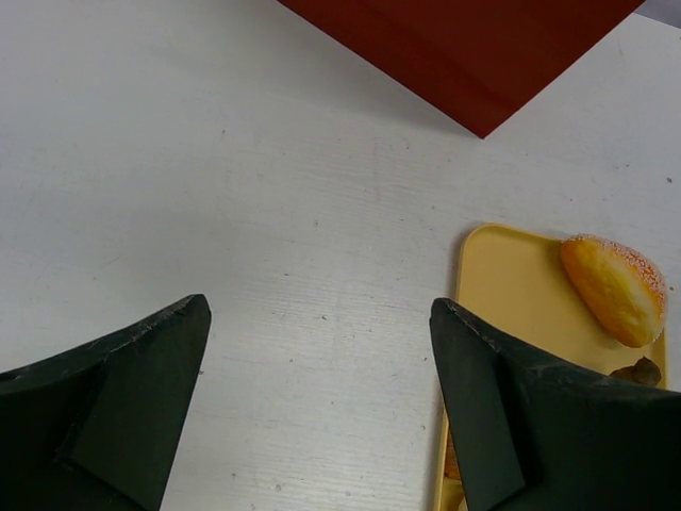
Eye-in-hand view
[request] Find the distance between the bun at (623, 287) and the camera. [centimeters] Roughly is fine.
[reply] 35 cm
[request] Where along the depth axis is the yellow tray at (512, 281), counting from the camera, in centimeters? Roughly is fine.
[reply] 39 cm
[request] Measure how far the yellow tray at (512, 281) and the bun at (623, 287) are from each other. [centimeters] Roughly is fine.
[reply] 9 cm
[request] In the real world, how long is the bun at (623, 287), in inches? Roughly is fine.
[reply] 4 in
